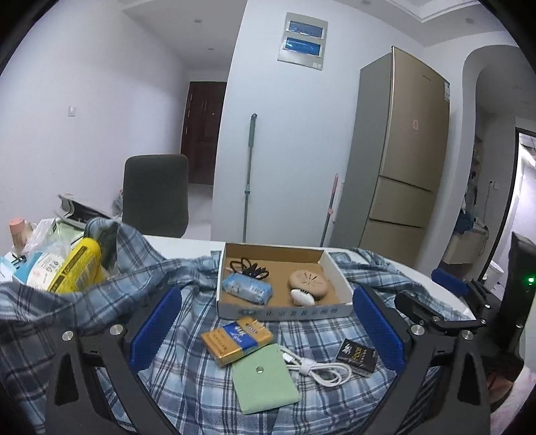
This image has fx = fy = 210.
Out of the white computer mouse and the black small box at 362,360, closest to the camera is the black small box.
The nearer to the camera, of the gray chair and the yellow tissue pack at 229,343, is the yellow tissue pack.
